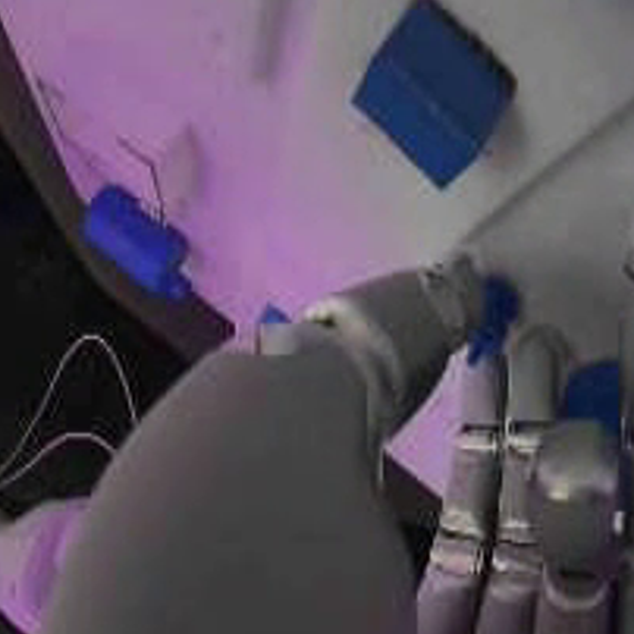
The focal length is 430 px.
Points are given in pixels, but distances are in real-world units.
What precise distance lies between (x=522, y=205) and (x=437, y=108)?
43mm

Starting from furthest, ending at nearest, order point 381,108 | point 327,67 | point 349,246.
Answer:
point 349,246 > point 327,67 > point 381,108

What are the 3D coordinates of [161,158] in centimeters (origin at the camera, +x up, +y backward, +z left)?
(5.1, -16.3, 6.0)

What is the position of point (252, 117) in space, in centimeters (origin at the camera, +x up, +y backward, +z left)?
(5.2, -13.8, 2.1)

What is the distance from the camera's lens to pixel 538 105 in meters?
0.072

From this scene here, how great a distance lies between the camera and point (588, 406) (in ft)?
0.367

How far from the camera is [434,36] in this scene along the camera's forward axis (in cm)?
6.9

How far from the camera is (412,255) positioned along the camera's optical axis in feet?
0.444

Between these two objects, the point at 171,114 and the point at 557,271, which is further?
the point at 171,114

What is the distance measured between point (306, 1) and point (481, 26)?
0.145 feet

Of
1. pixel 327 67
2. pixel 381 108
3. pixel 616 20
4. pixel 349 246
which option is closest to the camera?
pixel 616 20

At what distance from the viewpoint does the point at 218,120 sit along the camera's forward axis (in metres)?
0.151

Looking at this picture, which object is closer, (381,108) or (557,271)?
(381,108)

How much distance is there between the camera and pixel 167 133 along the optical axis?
0.169 m

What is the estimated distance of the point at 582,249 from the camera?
0.093 m

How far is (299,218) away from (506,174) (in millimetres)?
91

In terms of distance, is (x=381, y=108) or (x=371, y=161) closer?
(x=381, y=108)

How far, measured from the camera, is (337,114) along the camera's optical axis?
0.367 feet

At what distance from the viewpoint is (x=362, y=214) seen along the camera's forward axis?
0.139 m

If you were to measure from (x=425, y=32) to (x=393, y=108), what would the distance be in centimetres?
1.2

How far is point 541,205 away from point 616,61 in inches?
1.58

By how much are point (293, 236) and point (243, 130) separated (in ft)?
0.147

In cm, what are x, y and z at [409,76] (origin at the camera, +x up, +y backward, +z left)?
(3.2, -6.7, -1.4)
